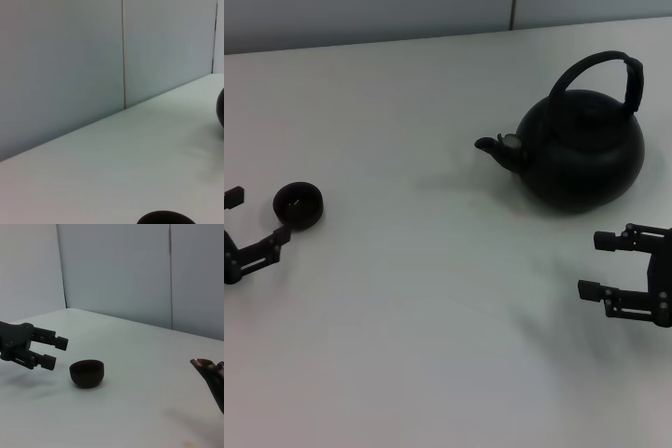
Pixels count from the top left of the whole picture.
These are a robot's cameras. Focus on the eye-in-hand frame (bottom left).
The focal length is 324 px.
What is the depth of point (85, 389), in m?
0.464
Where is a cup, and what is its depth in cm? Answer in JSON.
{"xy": [87, 372], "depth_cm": 46.0}
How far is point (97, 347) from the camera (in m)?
0.628
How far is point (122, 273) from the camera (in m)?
0.771
